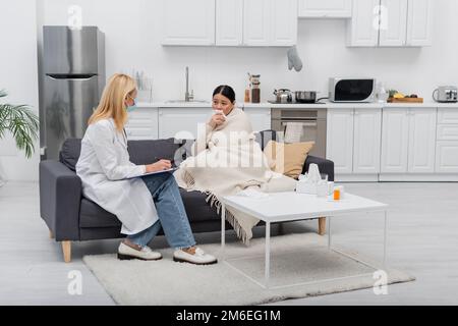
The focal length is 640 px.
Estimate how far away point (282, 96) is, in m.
6.898
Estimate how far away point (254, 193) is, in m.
3.756
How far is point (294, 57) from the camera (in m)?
6.906
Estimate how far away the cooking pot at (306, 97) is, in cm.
684.8
